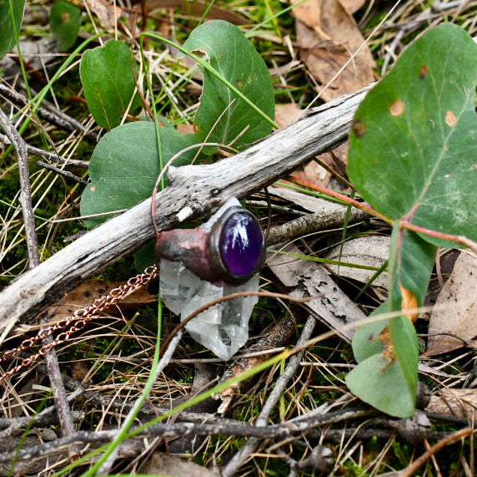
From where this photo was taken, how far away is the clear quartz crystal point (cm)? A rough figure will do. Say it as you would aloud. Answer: Twenty-three centimetres
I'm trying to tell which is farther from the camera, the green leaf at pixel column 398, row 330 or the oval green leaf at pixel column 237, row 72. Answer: The oval green leaf
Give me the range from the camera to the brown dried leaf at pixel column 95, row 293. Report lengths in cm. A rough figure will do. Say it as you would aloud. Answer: Twenty-six centimetres
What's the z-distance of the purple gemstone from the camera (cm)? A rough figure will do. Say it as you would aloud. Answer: Twenty-three centimetres
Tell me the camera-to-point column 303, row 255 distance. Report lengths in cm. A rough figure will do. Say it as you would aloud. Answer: Twenty-six centimetres
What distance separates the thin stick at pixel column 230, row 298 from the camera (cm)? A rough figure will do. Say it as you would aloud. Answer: Twenty-three centimetres
